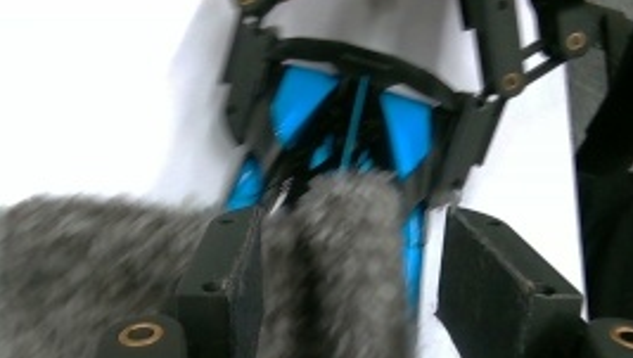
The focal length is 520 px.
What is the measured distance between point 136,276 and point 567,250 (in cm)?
15.2

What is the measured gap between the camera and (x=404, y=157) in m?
0.169

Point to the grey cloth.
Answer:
(328, 321)

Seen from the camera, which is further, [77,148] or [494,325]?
[77,148]

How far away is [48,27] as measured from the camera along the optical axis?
0.209m

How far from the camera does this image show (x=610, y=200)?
33.3 centimetres

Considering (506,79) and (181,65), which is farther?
(181,65)

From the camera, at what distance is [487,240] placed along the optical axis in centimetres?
8.6

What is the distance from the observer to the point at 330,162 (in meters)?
0.163

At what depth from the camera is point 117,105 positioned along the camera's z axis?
0.639ft

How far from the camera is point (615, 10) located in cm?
129.8

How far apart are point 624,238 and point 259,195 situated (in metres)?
0.236

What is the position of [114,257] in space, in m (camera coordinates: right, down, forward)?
(-0.054, 0.021, 0.135)

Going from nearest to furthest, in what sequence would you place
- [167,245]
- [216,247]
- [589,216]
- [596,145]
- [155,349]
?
[155,349], [216,247], [167,245], [589,216], [596,145]

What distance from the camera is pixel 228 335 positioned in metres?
0.071

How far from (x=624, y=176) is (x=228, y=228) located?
14.34 inches

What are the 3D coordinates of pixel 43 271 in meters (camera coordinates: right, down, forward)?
(-0.071, 0.024, 0.131)

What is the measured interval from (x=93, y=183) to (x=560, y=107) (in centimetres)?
19.4
